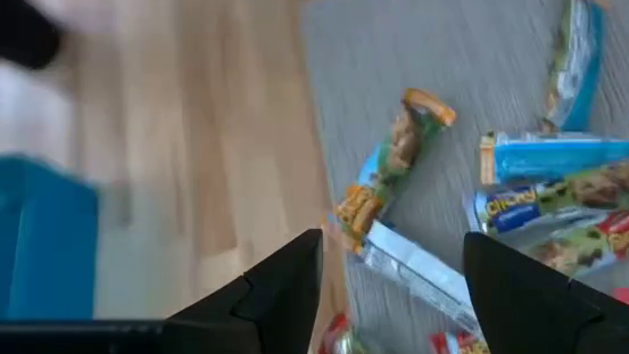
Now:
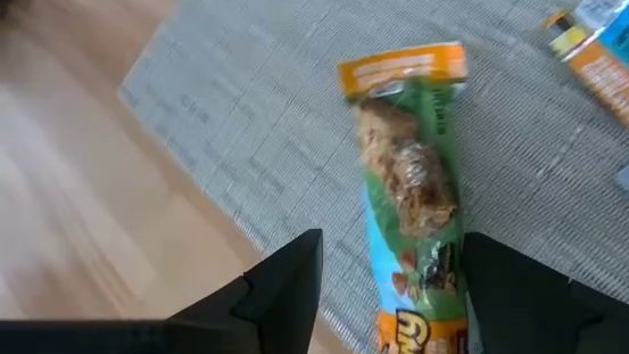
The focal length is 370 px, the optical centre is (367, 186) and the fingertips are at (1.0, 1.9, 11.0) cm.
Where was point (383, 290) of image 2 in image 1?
[363, 175]
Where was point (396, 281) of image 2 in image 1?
[371, 176]
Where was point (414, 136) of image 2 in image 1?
[415, 132]
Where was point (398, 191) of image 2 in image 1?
[395, 146]
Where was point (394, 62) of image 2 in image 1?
[430, 101]
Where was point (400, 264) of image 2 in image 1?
[377, 171]
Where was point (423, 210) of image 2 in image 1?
[398, 159]
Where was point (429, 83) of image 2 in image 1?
[434, 119]
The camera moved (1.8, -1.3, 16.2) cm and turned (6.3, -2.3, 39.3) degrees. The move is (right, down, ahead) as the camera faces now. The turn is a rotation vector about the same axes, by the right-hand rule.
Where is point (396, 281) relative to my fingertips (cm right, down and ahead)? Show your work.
Match in image 1: (371, 176)
Lens distortion: small
Without the rotation = (371, 176) rotated by (-6.3, 2.3, -39.3) degrees = (391, 208)
Shift in y = 208 - 281 = -73 px
Pixels from centre = 208 - 186 = 22 px
Depth = (focal length × move down - pixels from centre × move ahead) / shift = (370 × (-1.3) - 22 × 16.2) / (-73) = (-481 - 356.4) / (-73) = -837.4 / (-73) = 11.5 cm
Right of the camera = (x - centre x) × depth / focal length = (396 - 367) × 11.5 / 370 = 0.9 cm
Down from the camera = (y - centre y) × depth / focal length = (281 - 186) × 11.5 / 370 = 3.0 cm
Offset = (right, down, depth) - fingertips = (0.9, 3.0, 11.5) - (1.0, 1.9, 11.0) = (-0.1, 1.1, 0.5) cm
Between the fingers? maybe
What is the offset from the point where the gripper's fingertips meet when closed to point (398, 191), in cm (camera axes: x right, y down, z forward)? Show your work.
Match in image 1: (395, 146)
Lens distortion: too large to triangulate
Depth ≈ 10.8 cm
Right of the camera = (x - centre x) × depth / focal length = (398 - 367) × 10.8 / 370 = 0.9 cm
Down from the camera = (y - centre y) × depth / focal length = (191 - 186) × 10.8 / 370 = 0.1 cm
Offset = (right, down, depth) - fingertips = (0.9, 0.1, 10.8) - (1.0, 1.9, 11.0) = (-0.1, -1.8, -0.2) cm
Between the fingers? maybe
